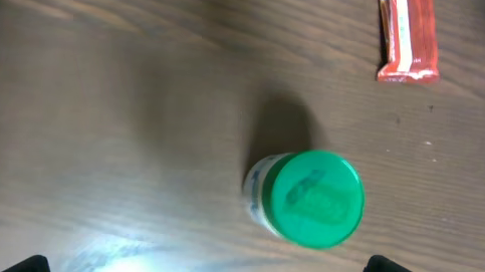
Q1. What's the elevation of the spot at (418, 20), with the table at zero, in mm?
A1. about 24 millimetres

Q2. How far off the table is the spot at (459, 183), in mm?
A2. about 0 millimetres

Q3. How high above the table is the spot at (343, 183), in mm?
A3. about 84 millimetres

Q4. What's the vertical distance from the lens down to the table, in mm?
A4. about 289 millimetres

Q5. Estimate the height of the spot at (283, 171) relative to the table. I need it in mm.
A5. about 84 millimetres

